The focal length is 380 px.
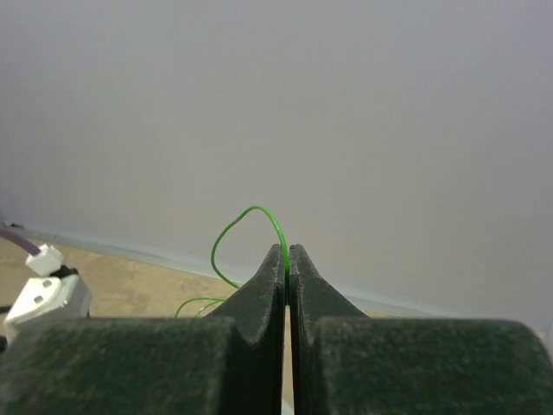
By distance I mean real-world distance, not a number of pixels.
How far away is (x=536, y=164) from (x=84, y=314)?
0.566 meters

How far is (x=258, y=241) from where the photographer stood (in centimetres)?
72.4

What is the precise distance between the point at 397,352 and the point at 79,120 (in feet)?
2.537

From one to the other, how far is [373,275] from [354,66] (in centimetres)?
37.2

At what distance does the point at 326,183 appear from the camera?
61.2 centimetres

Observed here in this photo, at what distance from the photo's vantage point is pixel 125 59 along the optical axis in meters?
0.597

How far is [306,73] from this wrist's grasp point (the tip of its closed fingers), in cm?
43.0

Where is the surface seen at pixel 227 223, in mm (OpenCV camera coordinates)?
(-92, 31, 723)

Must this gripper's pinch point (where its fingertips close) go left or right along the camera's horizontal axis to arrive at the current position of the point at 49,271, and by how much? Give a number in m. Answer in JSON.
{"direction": "left", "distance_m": 0.183}

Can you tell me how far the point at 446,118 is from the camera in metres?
0.500

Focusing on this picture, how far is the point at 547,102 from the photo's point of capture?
1.487 feet

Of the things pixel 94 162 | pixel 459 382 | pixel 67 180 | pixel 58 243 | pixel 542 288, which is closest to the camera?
pixel 459 382

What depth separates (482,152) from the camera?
0.511 meters

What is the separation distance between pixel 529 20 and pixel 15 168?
93.7 centimetres

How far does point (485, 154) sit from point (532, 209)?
118mm

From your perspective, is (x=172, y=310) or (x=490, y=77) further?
(x=172, y=310)

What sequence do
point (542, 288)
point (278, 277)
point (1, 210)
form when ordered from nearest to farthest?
point (278, 277) → point (542, 288) → point (1, 210)

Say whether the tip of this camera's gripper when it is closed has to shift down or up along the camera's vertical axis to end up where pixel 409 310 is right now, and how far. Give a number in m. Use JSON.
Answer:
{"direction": "down", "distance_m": 0.176}

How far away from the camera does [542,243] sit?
1.830 feet

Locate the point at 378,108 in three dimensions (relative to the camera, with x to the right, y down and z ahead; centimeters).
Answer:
(14.3, -13.8, 52.1)

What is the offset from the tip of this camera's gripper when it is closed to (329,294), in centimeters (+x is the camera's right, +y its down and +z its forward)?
(0.9, 0.4, -5.6)

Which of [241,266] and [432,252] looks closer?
[432,252]

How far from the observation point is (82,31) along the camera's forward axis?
0.592 metres

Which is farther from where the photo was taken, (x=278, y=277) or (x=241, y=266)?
(x=241, y=266)

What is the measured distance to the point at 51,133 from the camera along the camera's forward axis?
72.9 centimetres

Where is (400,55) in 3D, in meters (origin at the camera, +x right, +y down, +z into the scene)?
(0.159, -0.194, 0.476)

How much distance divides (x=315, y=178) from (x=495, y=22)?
315 mm
